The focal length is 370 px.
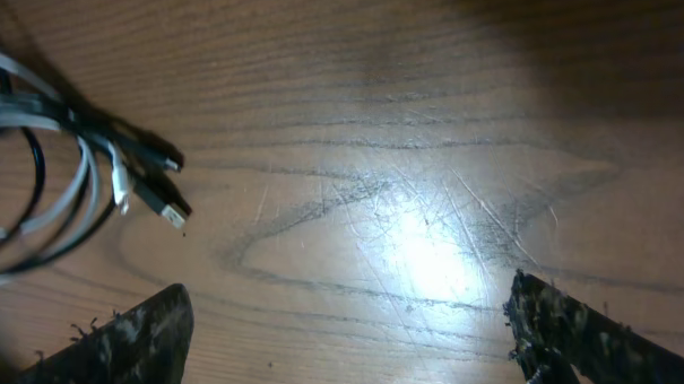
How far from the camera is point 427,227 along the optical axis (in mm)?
162

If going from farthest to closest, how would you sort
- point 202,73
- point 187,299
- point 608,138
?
point 202,73 > point 608,138 > point 187,299

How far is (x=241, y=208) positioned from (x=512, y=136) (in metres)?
0.131

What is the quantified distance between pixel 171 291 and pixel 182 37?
0.123m

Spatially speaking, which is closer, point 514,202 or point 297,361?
point 514,202

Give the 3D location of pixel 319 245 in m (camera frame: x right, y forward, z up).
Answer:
(-0.011, 0.184, -0.027)

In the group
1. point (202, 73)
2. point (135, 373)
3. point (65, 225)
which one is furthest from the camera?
point (65, 225)

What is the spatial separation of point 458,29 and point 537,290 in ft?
0.300

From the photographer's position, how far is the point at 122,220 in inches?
8.80

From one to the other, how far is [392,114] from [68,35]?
6.68 inches

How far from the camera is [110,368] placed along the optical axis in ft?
0.215

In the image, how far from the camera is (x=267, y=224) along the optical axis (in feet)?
0.620

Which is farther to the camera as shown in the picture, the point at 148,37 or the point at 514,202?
the point at 148,37

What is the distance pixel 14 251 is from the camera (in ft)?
0.911

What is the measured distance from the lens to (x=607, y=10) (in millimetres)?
113

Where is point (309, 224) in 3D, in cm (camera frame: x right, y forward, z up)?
(-1.6, 18.1, -1.6)

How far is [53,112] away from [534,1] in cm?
23.4

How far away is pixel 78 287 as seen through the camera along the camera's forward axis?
0.269 metres

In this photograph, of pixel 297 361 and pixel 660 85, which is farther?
pixel 297 361

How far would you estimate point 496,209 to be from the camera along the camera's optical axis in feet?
0.488

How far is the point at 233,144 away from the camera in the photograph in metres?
0.176

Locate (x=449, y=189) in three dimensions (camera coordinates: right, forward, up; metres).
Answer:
(0.044, 0.152, 0.001)

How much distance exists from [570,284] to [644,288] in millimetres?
25
